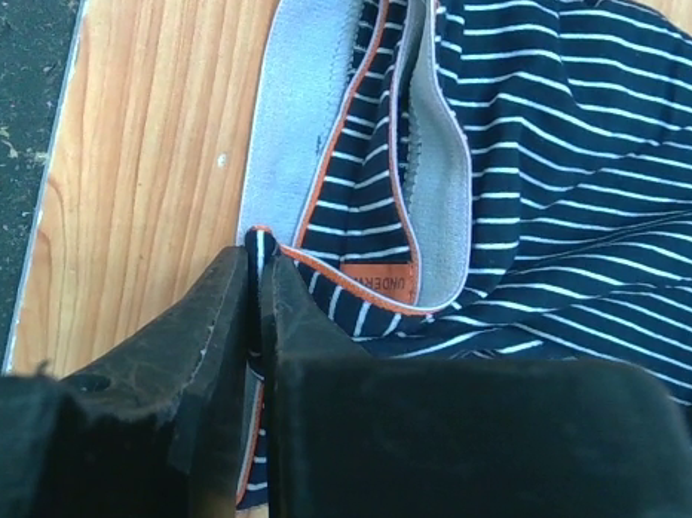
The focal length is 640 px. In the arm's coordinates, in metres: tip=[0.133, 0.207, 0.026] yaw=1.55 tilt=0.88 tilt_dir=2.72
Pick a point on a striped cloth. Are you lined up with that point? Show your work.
Striped cloth: pixel (557, 184)
Spot straight below the gripper: (233, 254)
Gap right in the image ~ 0.097 m
Gap up in the image ~ 0.015 m
Image right, in the arm's axes = (cos(yaw), sin(yaw)) = (cos(1.55), sin(1.55)) = (0.021, 1.000)
Image up, in the arm's axes = (-sin(yaw), cos(yaw)) = (-1.000, 0.021)
Move = gap right * image right + gap up * image up = 0.097 * (0.021, 1.000) + 0.015 * (-1.000, 0.021) = (-0.013, 0.097) m
Goal = tip + move = (0.133, 0.207) + (-0.013, 0.097) = (0.120, 0.304) m
Length of the move = sqrt((-0.013)**2 + 0.097**2) = 0.098 m
Lined up (within 0.02 m)? 0.098 >= 0.02, so no
